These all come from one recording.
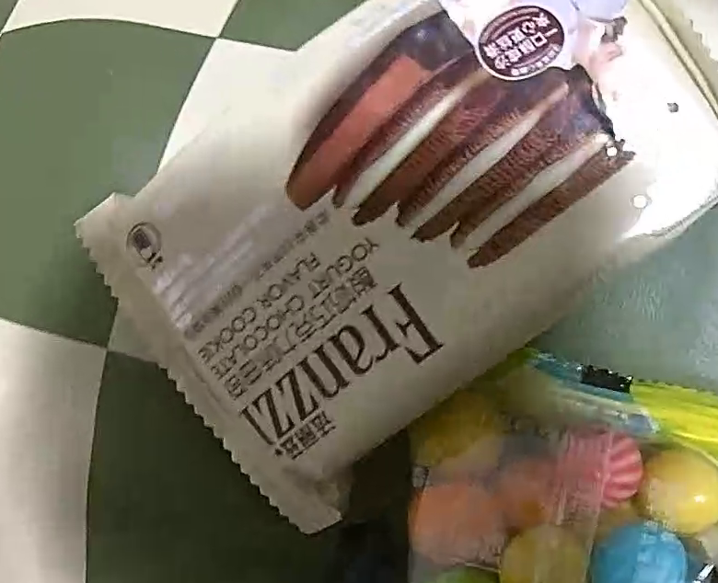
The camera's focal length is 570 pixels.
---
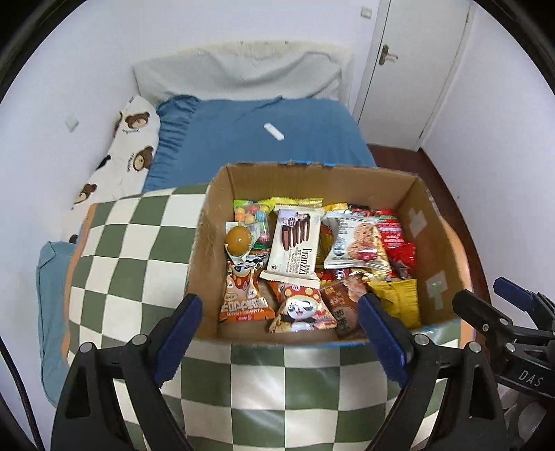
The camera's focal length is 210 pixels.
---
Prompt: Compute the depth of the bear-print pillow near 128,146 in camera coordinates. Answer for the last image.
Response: That's 86.6 cm.

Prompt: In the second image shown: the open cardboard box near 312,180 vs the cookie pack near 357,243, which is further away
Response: The open cardboard box sits farther back.

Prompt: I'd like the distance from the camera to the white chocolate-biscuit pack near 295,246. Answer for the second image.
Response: It's about 28.4 cm away.

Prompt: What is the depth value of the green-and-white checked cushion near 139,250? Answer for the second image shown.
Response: It's about 32.6 cm away.

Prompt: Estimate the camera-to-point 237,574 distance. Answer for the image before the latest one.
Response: The depth is 11.5 cm.

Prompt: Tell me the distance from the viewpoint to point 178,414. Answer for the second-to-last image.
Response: 12.1 cm or so.

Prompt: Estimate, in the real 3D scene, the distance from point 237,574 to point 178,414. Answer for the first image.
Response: The distance is about 3.8 cm.

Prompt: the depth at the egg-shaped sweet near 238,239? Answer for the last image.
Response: Roughly 30.1 cm.

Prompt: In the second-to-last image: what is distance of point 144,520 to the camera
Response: The depth is 12.1 cm.

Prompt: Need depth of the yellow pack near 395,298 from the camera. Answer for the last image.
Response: Depth: 24.0 cm.

